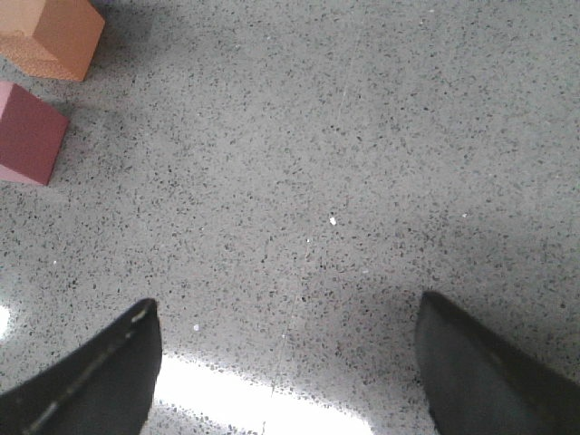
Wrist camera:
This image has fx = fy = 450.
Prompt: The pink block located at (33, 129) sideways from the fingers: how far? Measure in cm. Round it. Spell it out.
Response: twenty centimetres left

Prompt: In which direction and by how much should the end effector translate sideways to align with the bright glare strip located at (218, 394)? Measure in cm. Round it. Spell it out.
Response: five centimetres left

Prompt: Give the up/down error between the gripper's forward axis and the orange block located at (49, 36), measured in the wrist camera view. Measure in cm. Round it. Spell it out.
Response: seven centimetres up

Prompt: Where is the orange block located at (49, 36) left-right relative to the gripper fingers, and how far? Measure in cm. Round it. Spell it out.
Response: nineteen centimetres left

